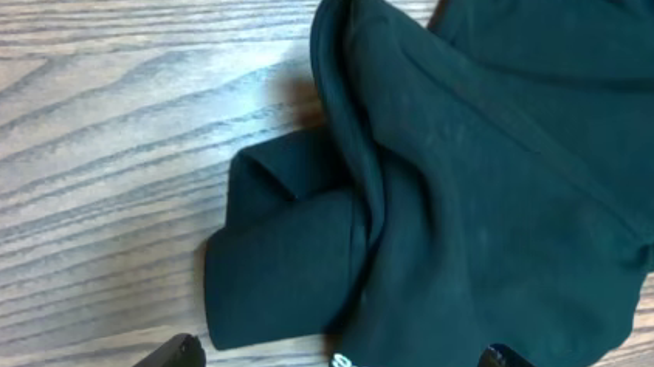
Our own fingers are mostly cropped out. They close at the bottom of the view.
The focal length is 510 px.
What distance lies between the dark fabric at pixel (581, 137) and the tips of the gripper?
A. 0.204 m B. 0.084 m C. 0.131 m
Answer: A. 0.204 m
